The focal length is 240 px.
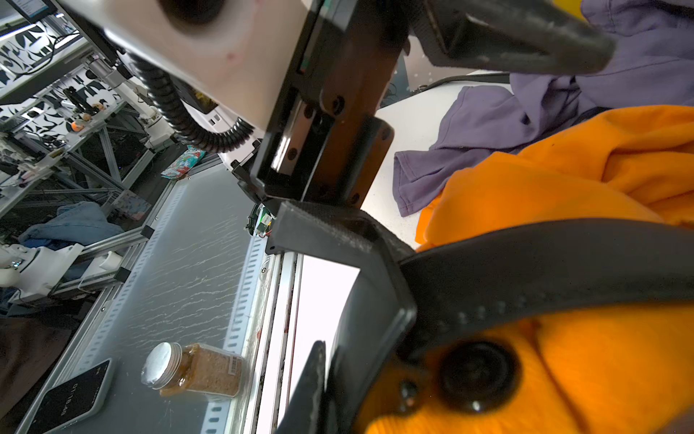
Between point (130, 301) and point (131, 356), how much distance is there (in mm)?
150

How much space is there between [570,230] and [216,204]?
28.69 inches

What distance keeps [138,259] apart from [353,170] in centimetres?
76.8

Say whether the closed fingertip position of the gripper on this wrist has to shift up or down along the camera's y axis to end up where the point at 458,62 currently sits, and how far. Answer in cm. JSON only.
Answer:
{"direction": "up", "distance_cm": 12.0}

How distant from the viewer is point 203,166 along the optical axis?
84.7cm

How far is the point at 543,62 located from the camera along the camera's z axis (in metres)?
0.089

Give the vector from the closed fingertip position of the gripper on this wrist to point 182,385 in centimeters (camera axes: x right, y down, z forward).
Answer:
(-18.8, 13.3, 18.4)

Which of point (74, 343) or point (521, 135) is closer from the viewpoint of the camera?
point (521, 135)

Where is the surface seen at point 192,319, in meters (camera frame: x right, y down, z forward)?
(-0.286, 0.184, 0.454)

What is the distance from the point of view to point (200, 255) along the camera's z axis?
560 millimetres

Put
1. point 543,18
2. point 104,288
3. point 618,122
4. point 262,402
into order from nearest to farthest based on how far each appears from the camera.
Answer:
point 543,18
point 618,122
point 262,402
point 104,288

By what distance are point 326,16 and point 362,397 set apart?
0.117 m

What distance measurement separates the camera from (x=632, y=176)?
8.40 inches

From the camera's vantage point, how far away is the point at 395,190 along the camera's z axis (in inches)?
17.24

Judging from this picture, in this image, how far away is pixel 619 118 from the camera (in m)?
0.243

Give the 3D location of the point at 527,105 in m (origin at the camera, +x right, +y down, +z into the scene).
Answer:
(0.274, -0.152, 0.364)

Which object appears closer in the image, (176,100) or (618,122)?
(176,100)

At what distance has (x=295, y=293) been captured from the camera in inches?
15.95

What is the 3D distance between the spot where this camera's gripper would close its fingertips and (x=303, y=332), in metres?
0.294

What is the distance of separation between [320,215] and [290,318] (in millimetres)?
325

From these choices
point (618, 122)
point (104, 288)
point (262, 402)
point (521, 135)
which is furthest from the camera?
point (104, 288)

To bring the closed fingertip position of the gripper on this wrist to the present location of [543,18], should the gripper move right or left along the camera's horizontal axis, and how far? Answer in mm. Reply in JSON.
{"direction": "right", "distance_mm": 61}

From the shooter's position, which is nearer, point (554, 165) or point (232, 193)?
point (554, 165)

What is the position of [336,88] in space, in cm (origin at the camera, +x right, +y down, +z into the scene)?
(-0.3, -4.9, 10.1)

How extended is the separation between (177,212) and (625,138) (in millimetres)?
904

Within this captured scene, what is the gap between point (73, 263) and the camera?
74.3 cm

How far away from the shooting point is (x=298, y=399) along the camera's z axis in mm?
67
